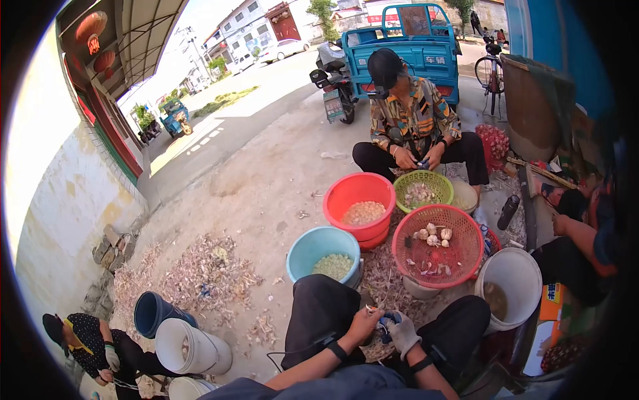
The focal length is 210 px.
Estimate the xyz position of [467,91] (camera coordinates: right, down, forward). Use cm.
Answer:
(169.5, -109.9, 161.8)

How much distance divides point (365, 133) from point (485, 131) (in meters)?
1.127

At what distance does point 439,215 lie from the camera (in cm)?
73.7

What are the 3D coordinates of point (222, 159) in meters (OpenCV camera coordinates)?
(-1.218, -0.396, 2.437)

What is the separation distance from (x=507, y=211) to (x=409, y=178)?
2.007ft

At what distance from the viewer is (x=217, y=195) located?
6.451ft

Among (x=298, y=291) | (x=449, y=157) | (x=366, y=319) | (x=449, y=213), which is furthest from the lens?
(x=449, y=157)

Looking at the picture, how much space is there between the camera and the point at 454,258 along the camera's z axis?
63.9 centimetres

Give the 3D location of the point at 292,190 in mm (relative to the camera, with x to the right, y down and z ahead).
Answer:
(-181, 7, 1592)

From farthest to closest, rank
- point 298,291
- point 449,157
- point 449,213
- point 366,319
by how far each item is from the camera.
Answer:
point 449,157, point 449,213, point 298,291, point 366,319

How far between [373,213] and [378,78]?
696 mm

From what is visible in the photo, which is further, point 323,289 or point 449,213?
point 449,213

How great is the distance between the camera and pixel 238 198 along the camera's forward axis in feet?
5.802

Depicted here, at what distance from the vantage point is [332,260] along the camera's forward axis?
1035 mm

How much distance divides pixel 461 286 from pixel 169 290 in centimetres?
197.8

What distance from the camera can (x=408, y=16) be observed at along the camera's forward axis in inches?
57.99

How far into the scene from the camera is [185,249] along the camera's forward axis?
150.3 cm

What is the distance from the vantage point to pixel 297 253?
0.905 m

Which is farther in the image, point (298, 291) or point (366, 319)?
point (298, 291)

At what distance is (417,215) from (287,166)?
4.353ft

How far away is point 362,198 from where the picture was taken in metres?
1.153

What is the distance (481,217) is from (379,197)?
0.627 metres

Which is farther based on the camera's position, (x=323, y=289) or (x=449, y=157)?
(x=449, y=157)
